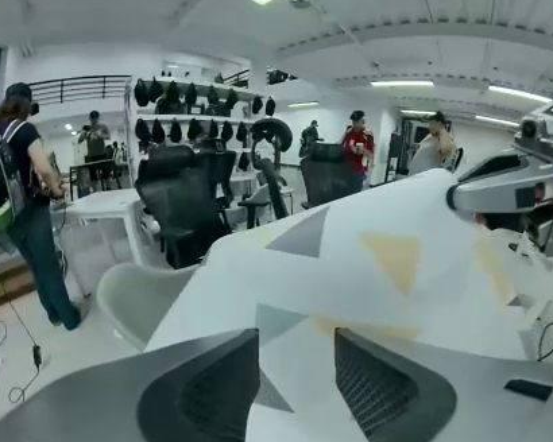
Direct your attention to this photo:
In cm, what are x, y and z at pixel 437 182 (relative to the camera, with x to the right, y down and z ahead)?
(14.2, -3.6, 14.6)

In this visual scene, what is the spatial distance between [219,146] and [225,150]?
0.096 m

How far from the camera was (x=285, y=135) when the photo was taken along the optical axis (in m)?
0.754

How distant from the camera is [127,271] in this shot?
558 millimetres

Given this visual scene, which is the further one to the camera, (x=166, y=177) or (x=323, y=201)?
(x=323, y=201)

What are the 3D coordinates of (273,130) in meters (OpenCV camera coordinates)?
(-0.019, -0.360, 0.771)

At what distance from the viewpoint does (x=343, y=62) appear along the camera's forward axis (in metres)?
3.355

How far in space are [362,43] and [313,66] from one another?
1649mm

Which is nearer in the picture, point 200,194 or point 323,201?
point 200,194

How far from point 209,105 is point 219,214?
180.2 centimetres

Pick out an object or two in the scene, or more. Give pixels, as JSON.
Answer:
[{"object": "cloth", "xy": [376, 262]}]

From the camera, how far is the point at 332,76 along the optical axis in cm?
418.9

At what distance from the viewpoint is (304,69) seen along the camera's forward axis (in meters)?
3.783

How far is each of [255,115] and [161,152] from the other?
225.1 centimetres

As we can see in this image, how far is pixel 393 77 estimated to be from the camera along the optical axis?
3.548 metres

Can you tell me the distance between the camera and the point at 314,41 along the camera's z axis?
2.696 metres

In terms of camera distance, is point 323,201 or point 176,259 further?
point 323,201

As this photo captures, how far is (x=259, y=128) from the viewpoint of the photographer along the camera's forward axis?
0.793m
